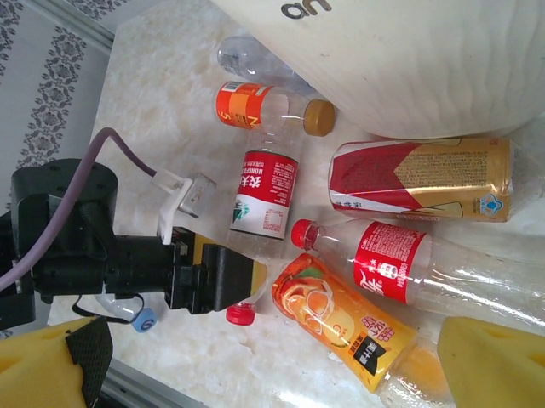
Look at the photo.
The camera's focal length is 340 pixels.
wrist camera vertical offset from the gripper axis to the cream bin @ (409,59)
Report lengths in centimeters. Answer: In the wrist view, the vertical jog that puts the tool tip in line with the cream bin @ (409,59) is 6.6 cm up.
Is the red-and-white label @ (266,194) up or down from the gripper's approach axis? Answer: To aim directly at the red-and-white label @ (266,194), the end effector must shift, in its own frame, down.
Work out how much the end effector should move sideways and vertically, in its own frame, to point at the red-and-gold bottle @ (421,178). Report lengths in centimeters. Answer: Aligning the claw with the red-and-gold bottle @ (421,178) in the gripper's own frame takes 11.7 cm right and 2.1 cm down.
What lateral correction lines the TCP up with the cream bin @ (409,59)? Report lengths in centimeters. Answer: Centering the tool tip on the cream bin @ (409,59) calls for a sideways translation of 7.1 cm right.
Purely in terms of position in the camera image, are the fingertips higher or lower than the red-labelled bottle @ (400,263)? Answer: In the camera image, the fingertips appear lower than the red-labelled bottle @ (400,263).
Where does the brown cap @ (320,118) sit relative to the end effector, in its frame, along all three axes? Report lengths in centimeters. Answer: My fingers reach the brown cap @ (320,118) once I move 5.3 cm right, 0.1 cm up and 30.0 cm forward.
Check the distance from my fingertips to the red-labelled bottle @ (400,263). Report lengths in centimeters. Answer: Measured at the fingertips, my distance to the red-labelled bottle @ (400,263) is 19.3 cm.
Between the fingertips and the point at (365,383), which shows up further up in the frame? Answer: In the frame, the fingertips appear further up.
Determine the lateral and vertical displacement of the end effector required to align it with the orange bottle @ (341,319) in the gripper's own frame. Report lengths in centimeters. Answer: Aligning the claw with the orange bottle @ (341,319) in the gripper's frame takes 5.7 cm right and 13.3 cm down.
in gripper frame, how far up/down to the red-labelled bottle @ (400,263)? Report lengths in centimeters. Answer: The gripper's vertical error to the red-labelled bottle @ (400,263), expressed in its own frame, is 7.9 cm down.
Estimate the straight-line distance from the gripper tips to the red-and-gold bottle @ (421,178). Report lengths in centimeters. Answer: The red-and-gold bottle @ (421,178) is located 21.2 cm from the end effector's fingertips.
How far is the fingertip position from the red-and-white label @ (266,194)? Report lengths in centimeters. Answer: From the fingertips, the distance to the red-and-white label @ (266,194) comes to 26.8 cm.
